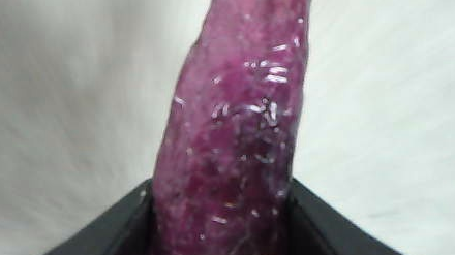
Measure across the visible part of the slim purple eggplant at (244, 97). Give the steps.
Actual size ≈ 2.8 cm
Edges: (174, 91), (301, 103)
Size in pixels = sqrt((301 - 174)^2 + (103 - 91)^2) = 128 px
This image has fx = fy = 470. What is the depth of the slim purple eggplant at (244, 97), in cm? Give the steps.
Distance = focal length * actual size / size in pixels = 470 * 2.8 / 128 = 10.3 cm
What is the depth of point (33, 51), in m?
0.240
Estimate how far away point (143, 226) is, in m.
0.098
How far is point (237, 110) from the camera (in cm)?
9.7
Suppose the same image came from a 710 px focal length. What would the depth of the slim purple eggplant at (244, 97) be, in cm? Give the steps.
Distance = focal length * actual size / size in pixels = 710 * 2.8 / 128 = 15.5 cm
